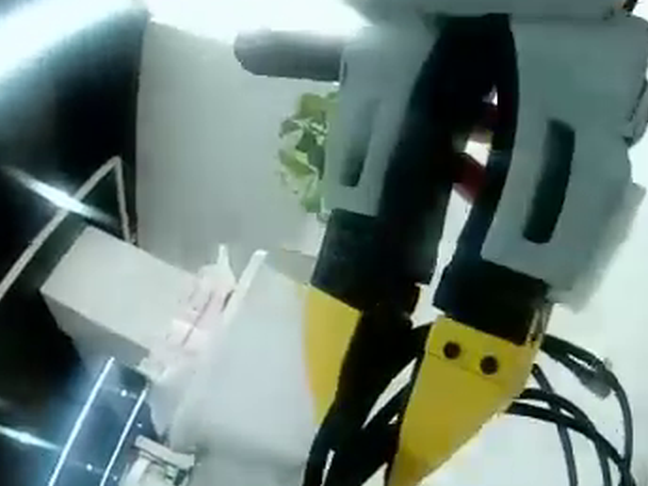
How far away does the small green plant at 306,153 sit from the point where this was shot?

About 88.0 centimetres.

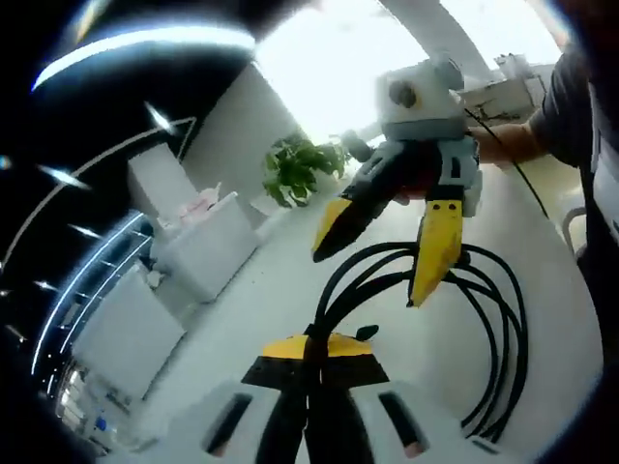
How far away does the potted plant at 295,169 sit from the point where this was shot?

About 83.5 centimetres.

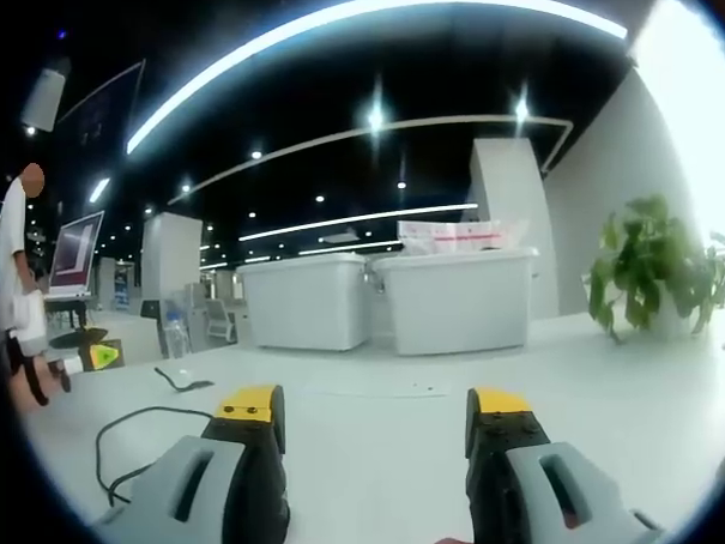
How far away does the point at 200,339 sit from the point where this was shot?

About 305.4 centimetres.

